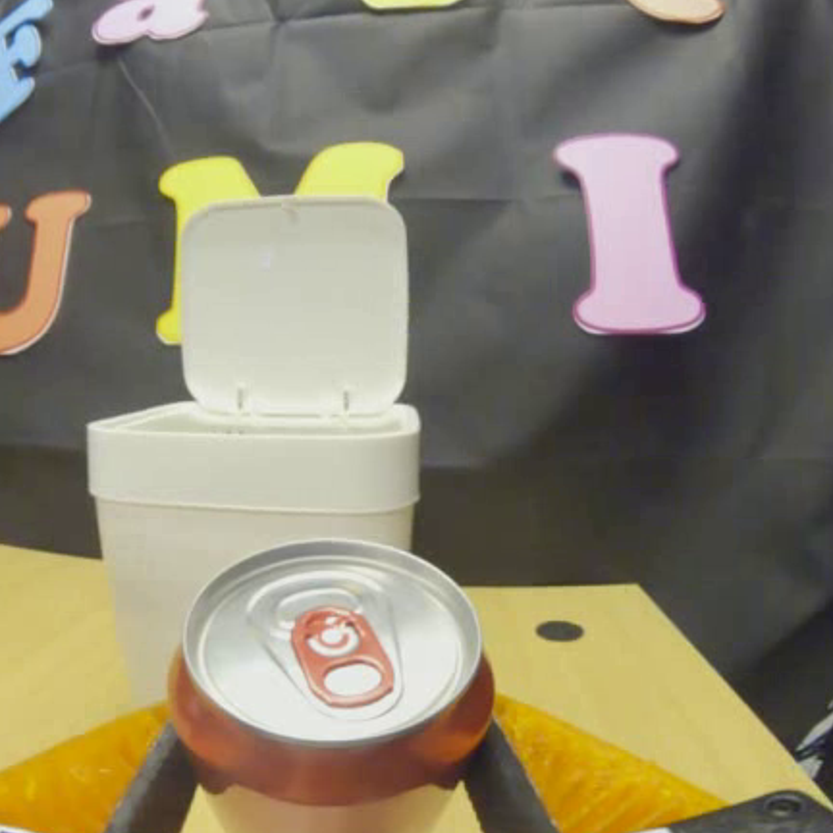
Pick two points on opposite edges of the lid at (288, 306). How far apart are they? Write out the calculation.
Real size ≈ 18.5 cm
Edge pixels: (182, 306), (407, 306)
Apparent size = 407 - 182 = 225 px
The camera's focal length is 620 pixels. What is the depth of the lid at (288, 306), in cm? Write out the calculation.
Depth = focal length × real size / apparent size = 620 × 18.5 / 225 = 51.0 cm
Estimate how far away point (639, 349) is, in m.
0.673
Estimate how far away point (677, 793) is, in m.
0.083
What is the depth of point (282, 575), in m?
0.118
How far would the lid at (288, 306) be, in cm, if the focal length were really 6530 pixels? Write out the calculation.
Depth = focal length × real size / apparent size = 6530 × 18.5 / 225 = 536.9 cm
